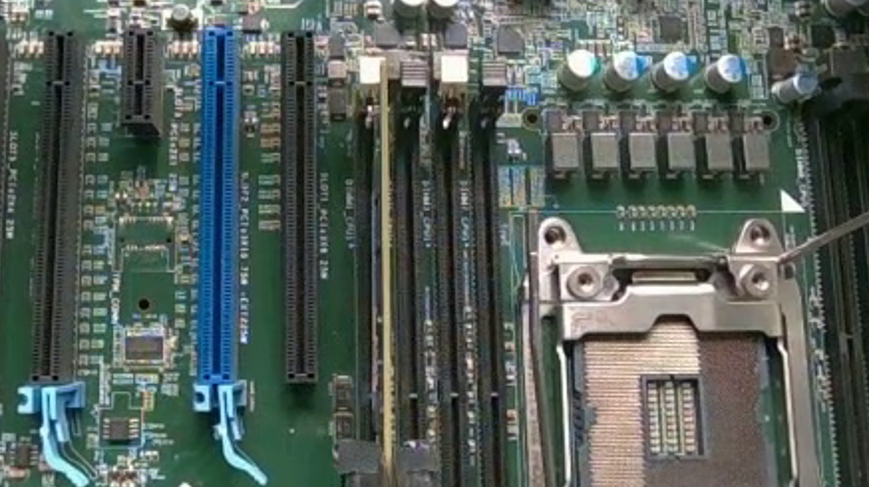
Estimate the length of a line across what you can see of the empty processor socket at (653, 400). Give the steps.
True size ≈ 6.8 cm
Opposite edges: (561, 408), (811, 387)
Size in pixels = sqrt((811 - 561)^2 + (408 - 387)^2) = 251 px
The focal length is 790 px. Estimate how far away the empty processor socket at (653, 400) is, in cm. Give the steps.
Depth = focal length * true size / size in pixels = 790 * 6.8 / 251 = 21.4 cm
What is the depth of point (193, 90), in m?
0.209
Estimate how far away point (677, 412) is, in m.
0.200
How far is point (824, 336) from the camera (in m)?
0.208
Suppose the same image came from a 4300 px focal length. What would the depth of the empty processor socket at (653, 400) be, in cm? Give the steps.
Depth = focal length * true size / size in pixels = 4300 * 6.8 / 251 = 116.5 cm
